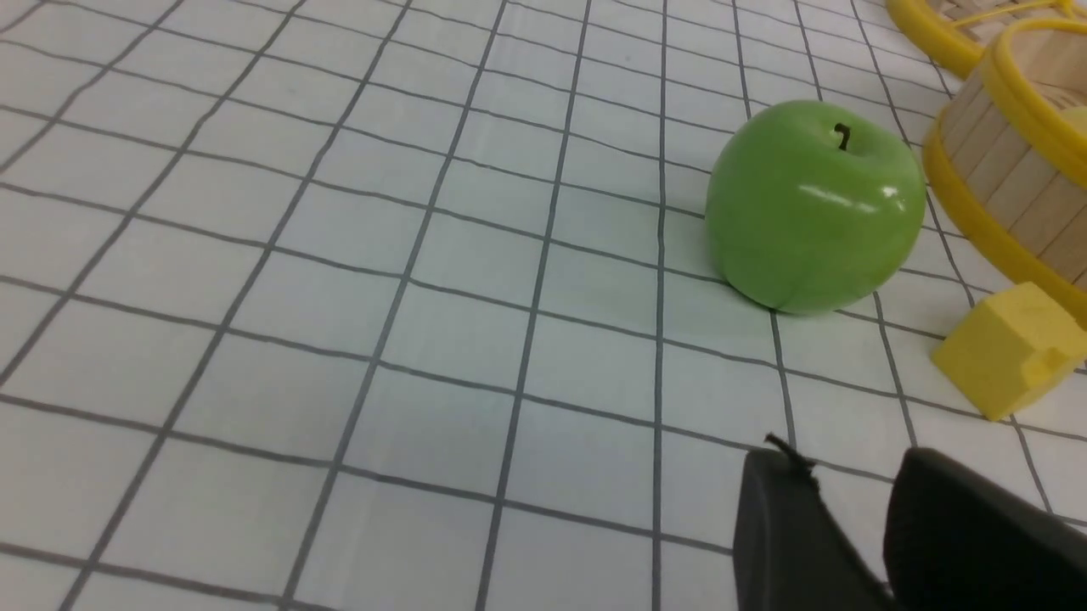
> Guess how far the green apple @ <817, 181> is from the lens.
27.0 cm
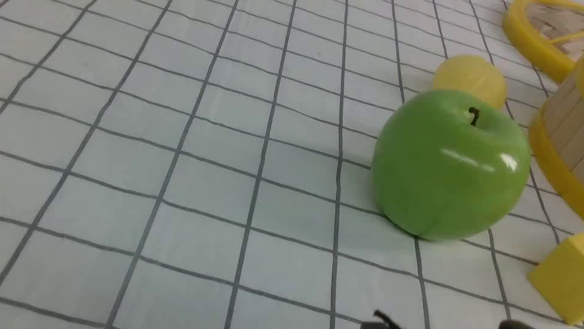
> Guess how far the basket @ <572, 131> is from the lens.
37.5 cm
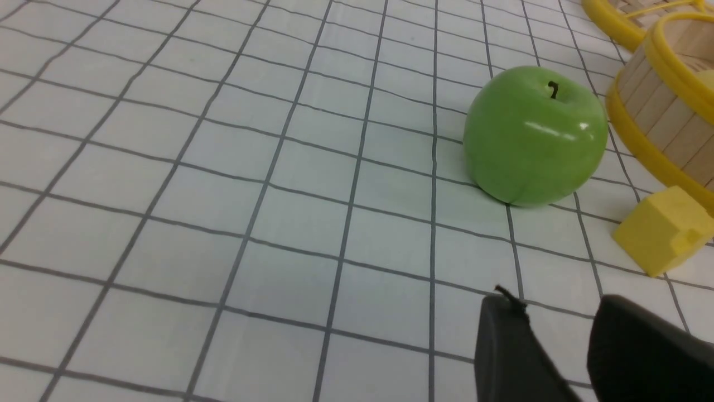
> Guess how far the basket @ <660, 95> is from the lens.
36.3 cm
